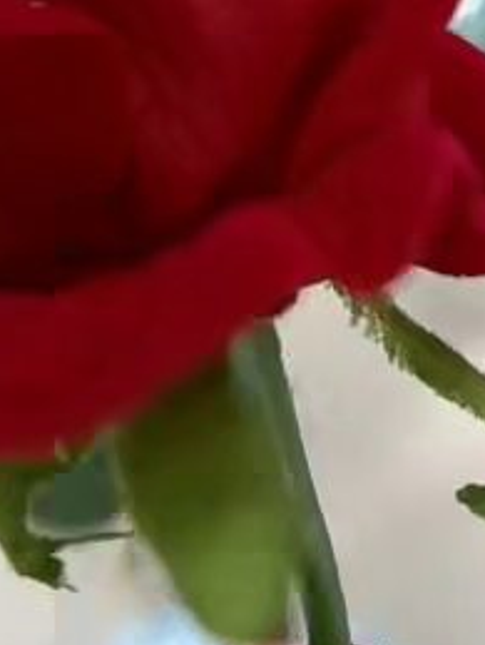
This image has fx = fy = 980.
Query: Which object has the greater depth, the surface at x=123, y=588 or the surface at x=476, y=556?
A. the surface at x=123, y=588
B. the surface at x=476, y=556
Result: B
Query: Looking at this photo, what's the depth of the surface at x=453, y=439?
A. 50 centimeters
B. 118 centimeters
C. 77 centimeters
D. 181 centimeters
Result: A
Query: distance from camera to the surface at x=441, y=593?
A. 46 centimeters
B. 23 centimeters
C. 91 centimeters
D. 178 centimeters
Result: A
